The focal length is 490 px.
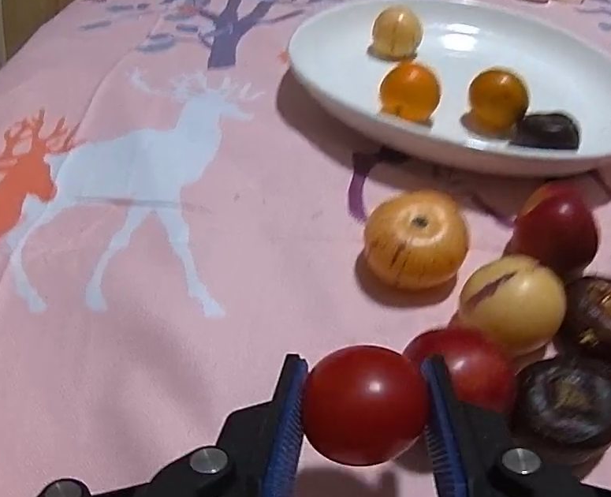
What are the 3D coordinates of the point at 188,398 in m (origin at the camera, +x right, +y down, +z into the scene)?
(-0.042, 0.052, 0.162)

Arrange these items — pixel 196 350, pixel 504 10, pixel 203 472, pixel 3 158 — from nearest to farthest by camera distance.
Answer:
pixel 203 472 < pixel 196 350 < pixel 3 158 < pixel 504 10

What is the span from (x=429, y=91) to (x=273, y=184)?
10.4 cm

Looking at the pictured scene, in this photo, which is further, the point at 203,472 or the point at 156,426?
the point at 156,426

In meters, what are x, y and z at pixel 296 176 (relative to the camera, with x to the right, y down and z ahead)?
(-0.005, -0.038, 0.255)

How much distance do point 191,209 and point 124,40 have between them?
29.1cm

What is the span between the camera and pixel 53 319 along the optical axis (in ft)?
0.62

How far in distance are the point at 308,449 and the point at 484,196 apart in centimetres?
16.0

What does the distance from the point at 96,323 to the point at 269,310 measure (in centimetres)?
7.3

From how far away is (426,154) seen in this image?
237 millimetres

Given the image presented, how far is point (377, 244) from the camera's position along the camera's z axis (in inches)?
7.50

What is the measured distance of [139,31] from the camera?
450 millimetres

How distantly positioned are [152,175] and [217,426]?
15.4cm

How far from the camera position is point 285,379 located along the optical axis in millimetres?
107

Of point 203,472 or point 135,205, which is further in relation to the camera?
point 135,205

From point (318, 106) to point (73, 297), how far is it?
0.636 ft

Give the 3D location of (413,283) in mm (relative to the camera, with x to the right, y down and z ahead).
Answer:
(43, 14, 188)

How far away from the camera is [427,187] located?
0.25 meters

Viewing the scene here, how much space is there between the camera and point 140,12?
0.50 meters

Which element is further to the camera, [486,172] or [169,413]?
[486,172]

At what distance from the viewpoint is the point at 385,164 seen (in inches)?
10.21

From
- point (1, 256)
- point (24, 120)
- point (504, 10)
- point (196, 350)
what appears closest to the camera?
point (196, 350)

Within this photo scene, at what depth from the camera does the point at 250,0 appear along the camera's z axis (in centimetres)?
48.8
